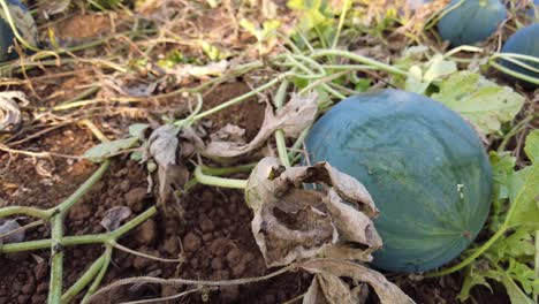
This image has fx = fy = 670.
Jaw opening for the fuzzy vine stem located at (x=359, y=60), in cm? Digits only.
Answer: 0.9
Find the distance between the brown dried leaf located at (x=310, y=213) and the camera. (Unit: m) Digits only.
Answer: 0.668
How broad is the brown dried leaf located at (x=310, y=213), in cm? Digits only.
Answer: 13.8
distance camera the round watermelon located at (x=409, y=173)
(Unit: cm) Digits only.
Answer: 73.7
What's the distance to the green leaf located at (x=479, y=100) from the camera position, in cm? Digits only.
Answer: 88.3
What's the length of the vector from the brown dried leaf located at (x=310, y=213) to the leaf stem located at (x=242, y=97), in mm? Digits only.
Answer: 329
